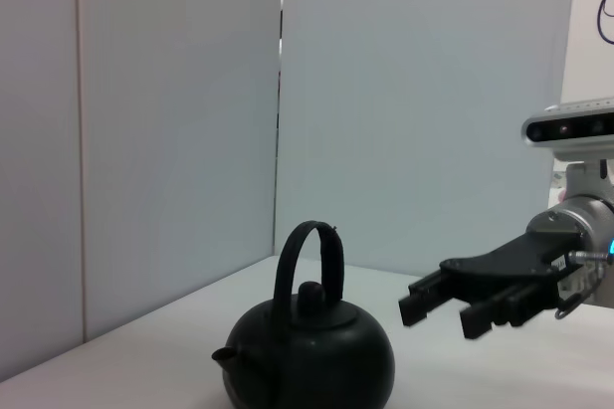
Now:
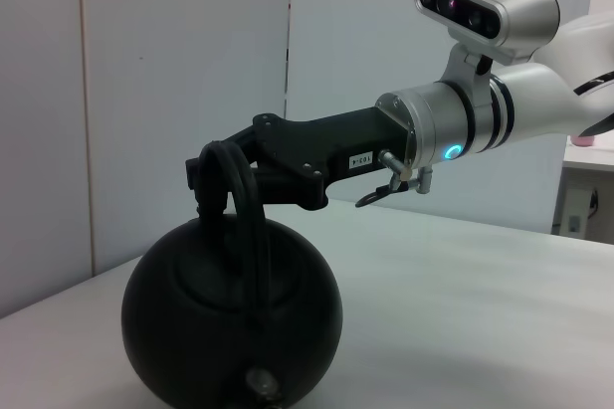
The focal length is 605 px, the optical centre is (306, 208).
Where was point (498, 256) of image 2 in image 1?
hidden
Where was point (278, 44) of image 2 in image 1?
[268, 112]
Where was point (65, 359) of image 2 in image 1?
out of view
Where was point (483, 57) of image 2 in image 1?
moved
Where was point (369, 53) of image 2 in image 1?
[355, 120]
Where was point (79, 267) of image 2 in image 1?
[70, 333]
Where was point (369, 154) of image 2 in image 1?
moved
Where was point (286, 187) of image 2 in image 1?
moved
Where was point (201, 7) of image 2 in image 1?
[194, 81]
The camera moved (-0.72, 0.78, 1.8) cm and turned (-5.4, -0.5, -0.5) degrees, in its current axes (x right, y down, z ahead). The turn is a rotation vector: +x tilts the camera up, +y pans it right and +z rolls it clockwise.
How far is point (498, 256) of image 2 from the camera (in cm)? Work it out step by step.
Match in image 1: hidden, so can't triangulate
Depth by eye ≈ 71.5 cm
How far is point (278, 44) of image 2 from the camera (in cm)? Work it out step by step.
Match in image 1: (268, 112)
Lens distortion: small
With the camera's turn undone = (268, 112) rotated by (5.4, 0.5, 0.5) degrees = (274, 52)
Shift in y = 52 − 44 = 8 px, too small to triangulate
Depth by eye ≈ 87.2 cm
